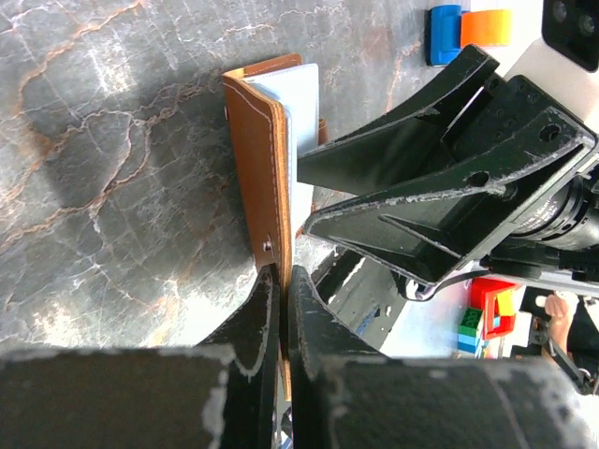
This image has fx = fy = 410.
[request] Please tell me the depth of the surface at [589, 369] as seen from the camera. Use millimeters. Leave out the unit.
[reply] 1243
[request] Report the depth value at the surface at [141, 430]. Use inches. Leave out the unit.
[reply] 1.2
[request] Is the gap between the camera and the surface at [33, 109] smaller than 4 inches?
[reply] No.
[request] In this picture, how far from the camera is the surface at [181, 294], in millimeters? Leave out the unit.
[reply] 184
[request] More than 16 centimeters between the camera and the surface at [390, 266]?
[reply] Yes.
